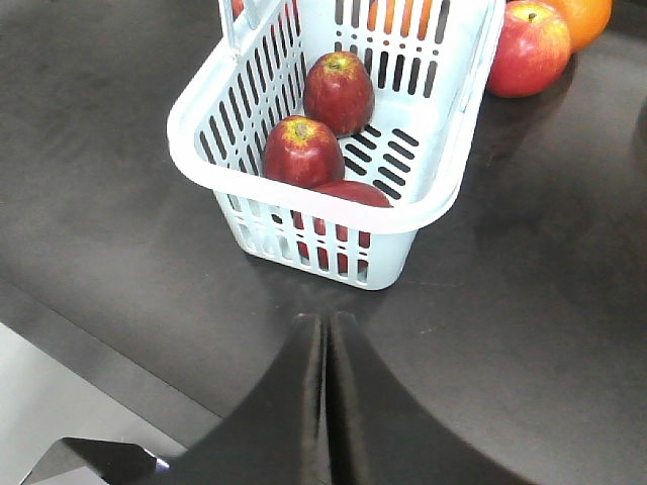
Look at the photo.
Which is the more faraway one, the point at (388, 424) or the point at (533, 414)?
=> The point at (533, 414).
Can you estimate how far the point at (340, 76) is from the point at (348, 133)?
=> About 6.3 cm.
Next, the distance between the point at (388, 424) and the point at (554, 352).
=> About 37.8 cm.
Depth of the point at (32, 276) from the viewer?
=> About 45.0 cm.
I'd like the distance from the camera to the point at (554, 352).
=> About 40.2 cm.
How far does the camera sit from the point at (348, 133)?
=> About 51.1 cm.
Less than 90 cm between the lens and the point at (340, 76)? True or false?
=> True.
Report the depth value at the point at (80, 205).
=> About 49.3 cm.
